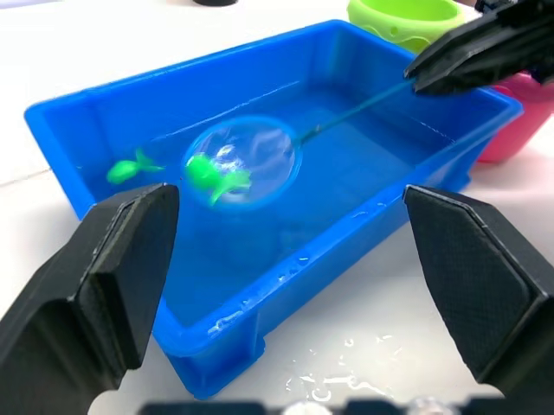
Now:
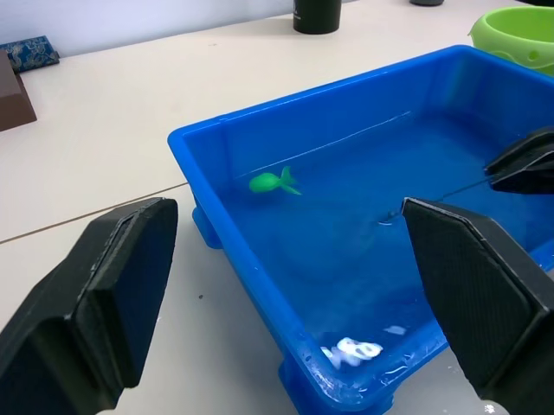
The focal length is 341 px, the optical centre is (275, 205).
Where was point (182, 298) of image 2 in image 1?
hidden
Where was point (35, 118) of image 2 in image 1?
out of view
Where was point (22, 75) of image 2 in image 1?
out of view
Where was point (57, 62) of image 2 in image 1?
out of view
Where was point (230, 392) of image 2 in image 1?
hidden
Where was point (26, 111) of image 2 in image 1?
out of view
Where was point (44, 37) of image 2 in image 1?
out of view
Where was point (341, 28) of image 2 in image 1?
out of view
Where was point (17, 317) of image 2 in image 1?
on the gripper
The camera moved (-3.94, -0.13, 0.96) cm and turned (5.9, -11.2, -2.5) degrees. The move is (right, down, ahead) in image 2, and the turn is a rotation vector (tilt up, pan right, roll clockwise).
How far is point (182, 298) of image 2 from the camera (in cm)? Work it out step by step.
Match in image 1: hidden, so can't triangulate
Estimated depth ~ 21.3 cm
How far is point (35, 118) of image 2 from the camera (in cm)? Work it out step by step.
Match in image 1: out of view, so can't triangulate
Estimated depth ~ 38.8 cm
